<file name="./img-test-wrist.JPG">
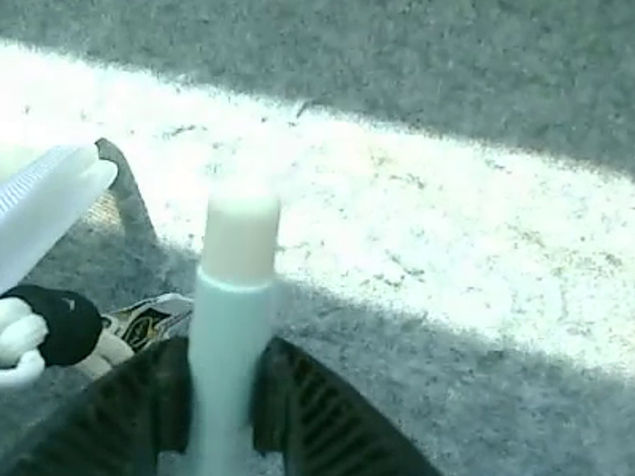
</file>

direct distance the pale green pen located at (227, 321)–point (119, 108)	8 inches
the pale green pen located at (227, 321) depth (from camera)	5 inches
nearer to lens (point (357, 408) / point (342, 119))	Point (357, 408)
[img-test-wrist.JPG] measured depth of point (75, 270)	11 inches
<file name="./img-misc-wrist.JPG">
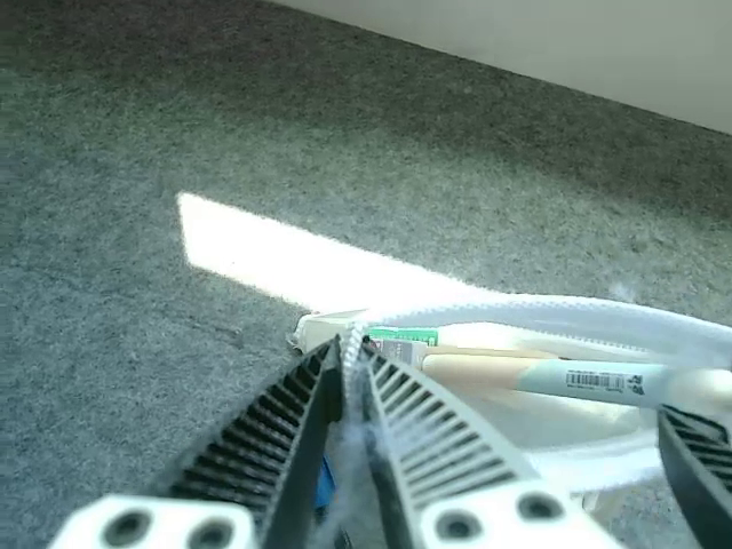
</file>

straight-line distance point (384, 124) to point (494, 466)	14 inches
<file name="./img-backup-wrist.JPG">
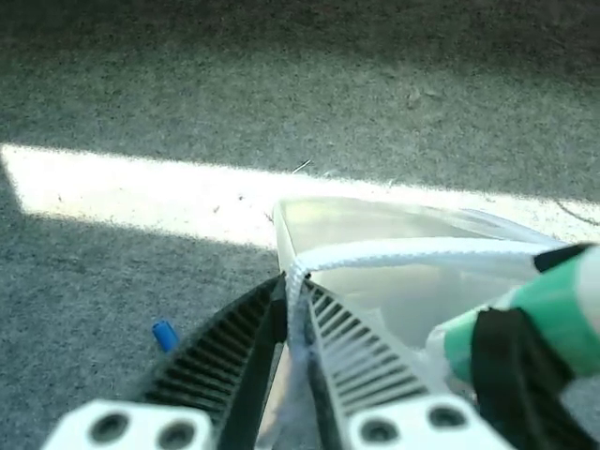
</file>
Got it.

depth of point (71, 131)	12 inches
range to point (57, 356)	11 inches
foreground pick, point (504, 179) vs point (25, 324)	Point (25, 324)
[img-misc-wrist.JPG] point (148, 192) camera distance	14 inches
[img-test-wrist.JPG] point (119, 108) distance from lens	12 inches
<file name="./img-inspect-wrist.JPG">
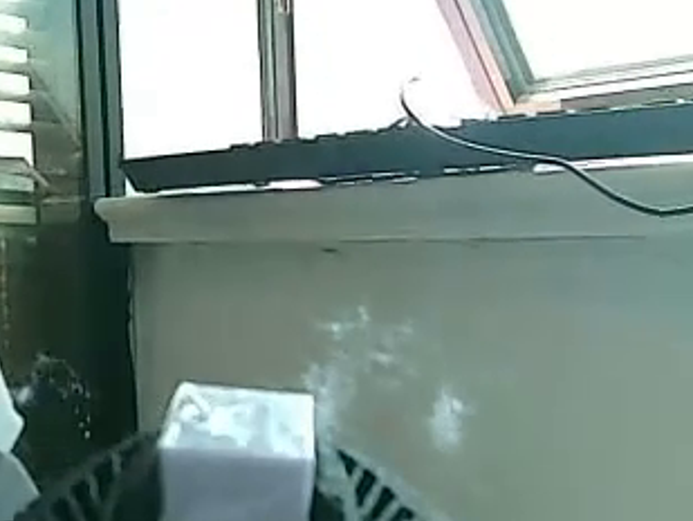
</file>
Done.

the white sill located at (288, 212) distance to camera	22 inches
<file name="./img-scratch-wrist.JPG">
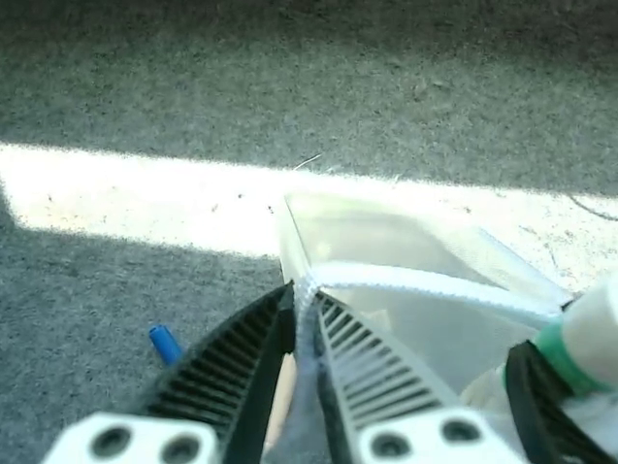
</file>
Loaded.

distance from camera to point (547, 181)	13 inches
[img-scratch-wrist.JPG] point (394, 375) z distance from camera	4 inches
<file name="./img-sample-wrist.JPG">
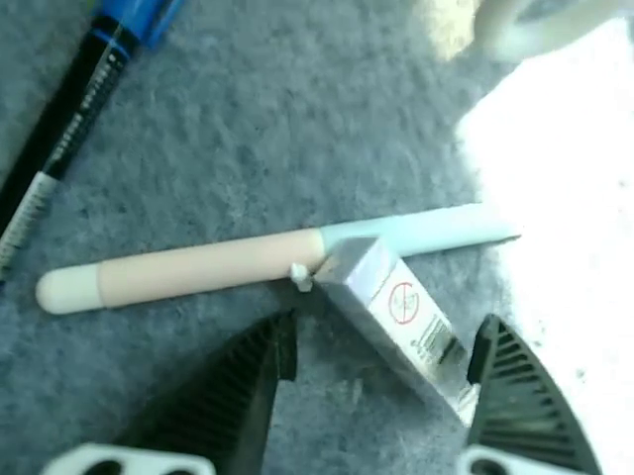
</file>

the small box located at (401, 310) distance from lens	5 inches
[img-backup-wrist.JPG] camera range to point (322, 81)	13 inches
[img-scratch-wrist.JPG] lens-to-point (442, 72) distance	13 inches
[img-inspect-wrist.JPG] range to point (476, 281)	21 inches
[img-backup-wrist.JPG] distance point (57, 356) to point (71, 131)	6 inches
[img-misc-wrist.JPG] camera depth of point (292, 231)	14 inches
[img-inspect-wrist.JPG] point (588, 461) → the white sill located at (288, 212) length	8 inches
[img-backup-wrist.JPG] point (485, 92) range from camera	14 inches
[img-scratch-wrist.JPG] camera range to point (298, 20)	14 inches
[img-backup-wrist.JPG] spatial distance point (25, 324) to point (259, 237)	6 inches
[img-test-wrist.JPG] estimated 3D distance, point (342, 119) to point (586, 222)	4 inches
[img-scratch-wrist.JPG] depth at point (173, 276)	11 inches
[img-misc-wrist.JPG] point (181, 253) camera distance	13 inches
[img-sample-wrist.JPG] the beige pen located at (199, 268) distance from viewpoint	5 inches
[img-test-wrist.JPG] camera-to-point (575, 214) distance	11 inches
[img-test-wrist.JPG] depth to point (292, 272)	11 inches
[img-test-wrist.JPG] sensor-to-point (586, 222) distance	11 inches
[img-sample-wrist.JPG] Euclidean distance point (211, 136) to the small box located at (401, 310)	3 inches
